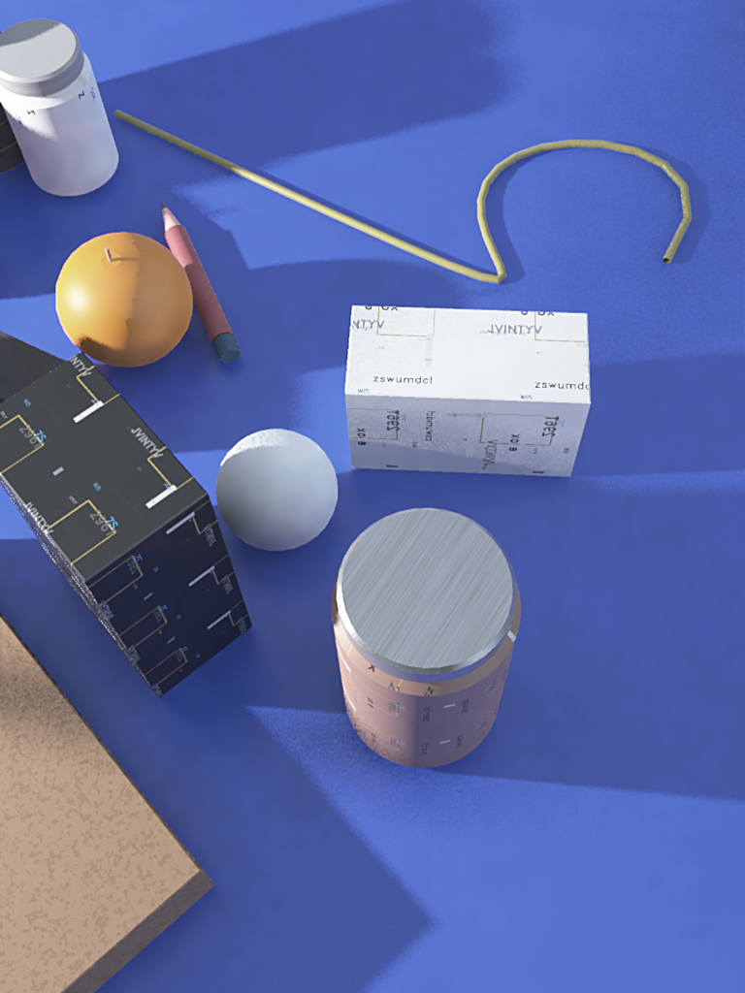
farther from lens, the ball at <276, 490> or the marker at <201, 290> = the marker
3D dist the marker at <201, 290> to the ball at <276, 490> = 19 cm
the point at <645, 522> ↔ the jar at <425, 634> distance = 23 cm
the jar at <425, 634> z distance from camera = 45 cm
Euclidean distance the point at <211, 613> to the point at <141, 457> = 11 cm
